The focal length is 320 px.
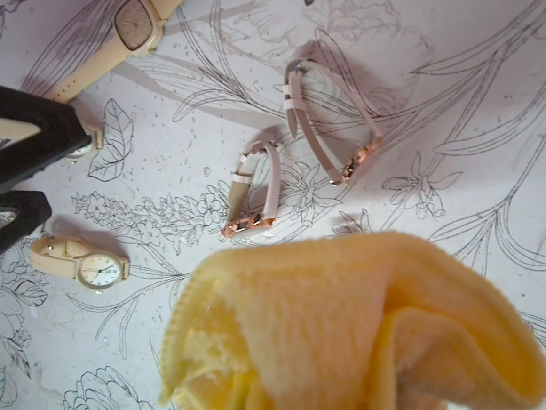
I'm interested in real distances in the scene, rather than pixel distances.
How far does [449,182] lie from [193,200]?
181 millimetres

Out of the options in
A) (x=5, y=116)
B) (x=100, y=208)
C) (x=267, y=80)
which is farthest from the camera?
(x=100, y=208)

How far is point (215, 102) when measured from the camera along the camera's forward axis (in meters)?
0.23

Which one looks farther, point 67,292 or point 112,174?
point 67,292

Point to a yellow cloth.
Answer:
(344, 343)

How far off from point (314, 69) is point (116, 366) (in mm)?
309

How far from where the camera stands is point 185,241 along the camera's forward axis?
0.868 ft

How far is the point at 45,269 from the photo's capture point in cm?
28.4

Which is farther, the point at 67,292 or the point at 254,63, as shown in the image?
the point at 67,292

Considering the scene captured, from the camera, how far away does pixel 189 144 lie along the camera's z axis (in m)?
0.24

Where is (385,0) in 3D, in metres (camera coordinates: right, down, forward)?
(0.065, -0.110, 0.171)

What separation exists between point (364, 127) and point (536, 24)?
10.2cm

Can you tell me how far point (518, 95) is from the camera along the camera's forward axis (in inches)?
6.06

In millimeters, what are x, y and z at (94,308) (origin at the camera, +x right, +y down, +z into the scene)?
(-159, 88, 322)

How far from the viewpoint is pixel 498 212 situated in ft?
0.56

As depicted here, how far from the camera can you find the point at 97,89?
266 mm

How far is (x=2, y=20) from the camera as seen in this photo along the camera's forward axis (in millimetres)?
288

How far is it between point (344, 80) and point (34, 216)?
0.20 metres
